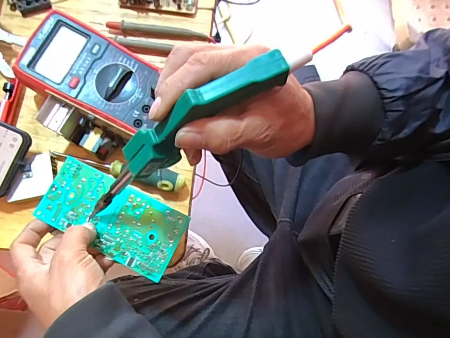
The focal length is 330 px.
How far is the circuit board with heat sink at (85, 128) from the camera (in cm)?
35.9
